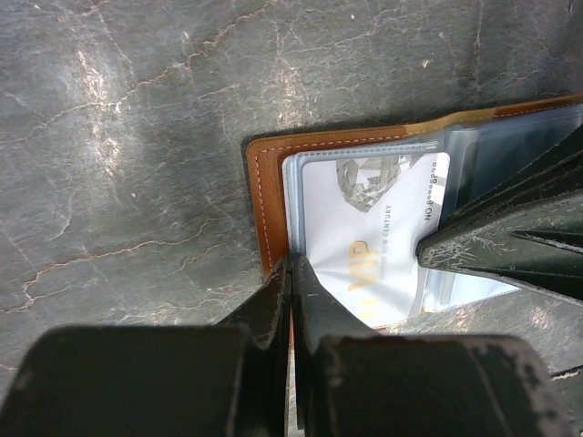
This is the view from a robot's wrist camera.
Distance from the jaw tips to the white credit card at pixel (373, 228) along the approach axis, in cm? Approx. 1.0 cm.
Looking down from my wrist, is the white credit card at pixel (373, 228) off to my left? No.
